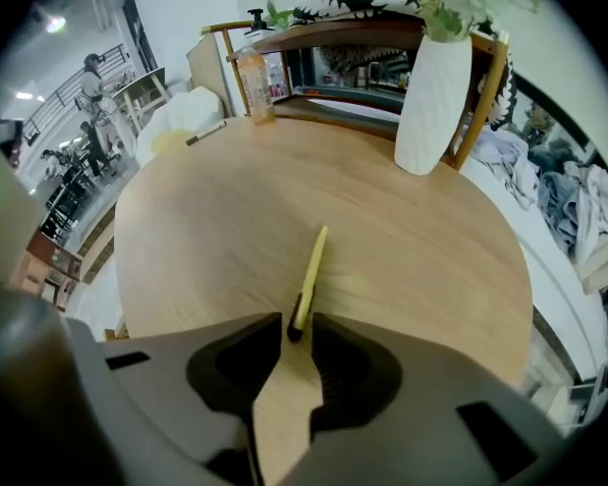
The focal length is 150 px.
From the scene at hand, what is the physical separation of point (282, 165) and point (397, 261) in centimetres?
20.4

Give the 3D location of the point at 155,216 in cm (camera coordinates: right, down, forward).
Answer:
(-25.7, -4.5, 20.0)

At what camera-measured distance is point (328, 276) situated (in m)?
0.131

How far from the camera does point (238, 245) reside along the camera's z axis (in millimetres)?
154

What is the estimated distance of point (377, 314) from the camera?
0.364ft

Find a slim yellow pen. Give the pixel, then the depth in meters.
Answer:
[311,272], 0.128 meters

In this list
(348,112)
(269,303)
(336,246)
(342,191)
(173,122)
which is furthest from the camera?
(173,122)

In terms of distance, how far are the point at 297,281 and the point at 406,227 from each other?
127 millimetres

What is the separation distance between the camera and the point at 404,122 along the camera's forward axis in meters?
0.158

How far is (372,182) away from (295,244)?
0.132 m

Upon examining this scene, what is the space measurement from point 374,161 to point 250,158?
211 millimetres

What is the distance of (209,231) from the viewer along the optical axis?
16.8 cm

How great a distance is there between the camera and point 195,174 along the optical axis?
9.72 inches

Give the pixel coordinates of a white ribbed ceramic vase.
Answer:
(435, 103)

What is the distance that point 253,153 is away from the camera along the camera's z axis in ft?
0.841

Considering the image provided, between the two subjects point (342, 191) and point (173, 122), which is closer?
point (342, 191)

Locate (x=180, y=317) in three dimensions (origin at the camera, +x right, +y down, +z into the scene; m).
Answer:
(-0.120, 0.074, 0.118)

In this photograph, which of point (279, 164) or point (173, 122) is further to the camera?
point (173, 122)

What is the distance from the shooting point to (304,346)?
0.341ft
